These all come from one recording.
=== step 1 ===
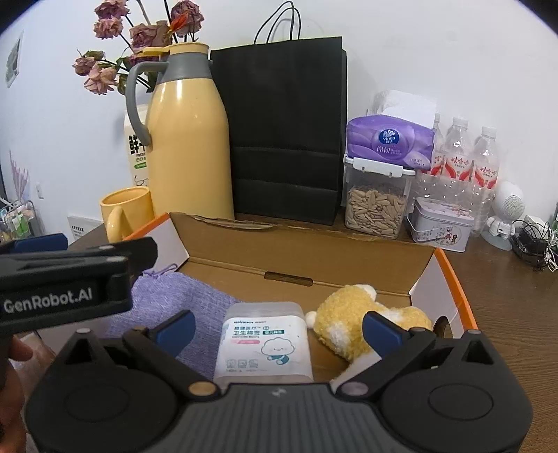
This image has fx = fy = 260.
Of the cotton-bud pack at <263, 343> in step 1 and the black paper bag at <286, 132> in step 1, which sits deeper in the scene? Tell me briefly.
I'd go with the black paper bag.
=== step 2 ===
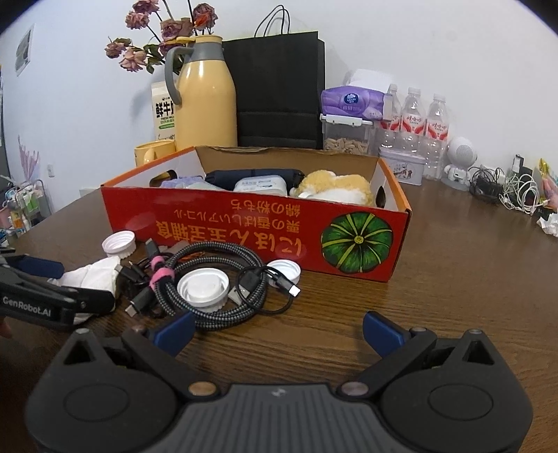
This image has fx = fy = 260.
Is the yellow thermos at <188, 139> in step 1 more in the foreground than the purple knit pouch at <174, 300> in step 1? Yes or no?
no
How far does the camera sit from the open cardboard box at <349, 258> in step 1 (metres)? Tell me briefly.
It's 0.275 m away.
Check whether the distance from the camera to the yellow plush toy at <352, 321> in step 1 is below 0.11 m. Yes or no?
no
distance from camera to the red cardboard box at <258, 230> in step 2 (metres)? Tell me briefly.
Its depth is about 0.223 m.
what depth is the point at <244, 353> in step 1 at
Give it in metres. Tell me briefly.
0.159 m, roughly.
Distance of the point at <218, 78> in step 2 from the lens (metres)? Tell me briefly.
The depth is 0.428 m.
